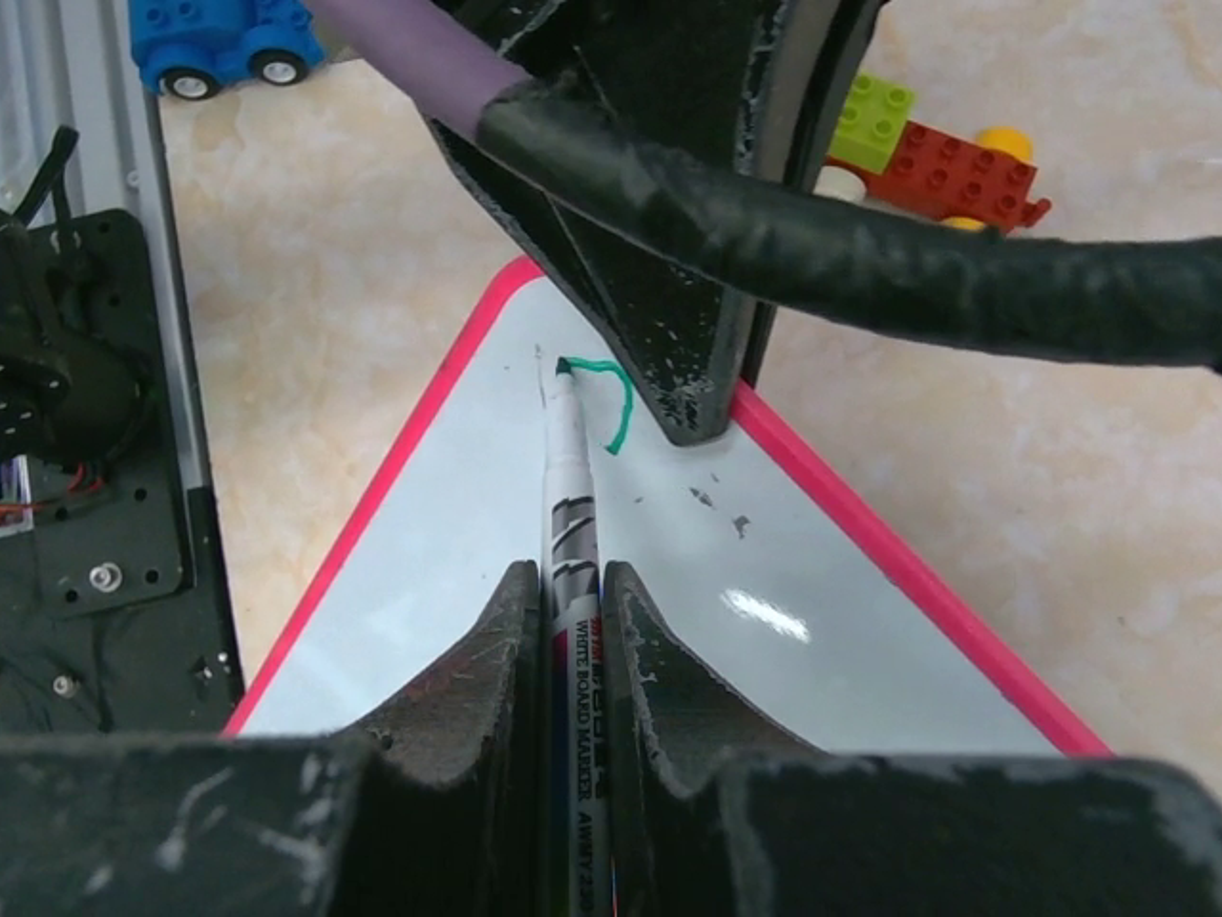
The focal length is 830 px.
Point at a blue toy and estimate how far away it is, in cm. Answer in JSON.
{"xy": [205, 42], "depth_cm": 40.4}
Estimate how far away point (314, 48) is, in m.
0.415
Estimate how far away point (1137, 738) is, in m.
0.355
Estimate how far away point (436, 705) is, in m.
0.081
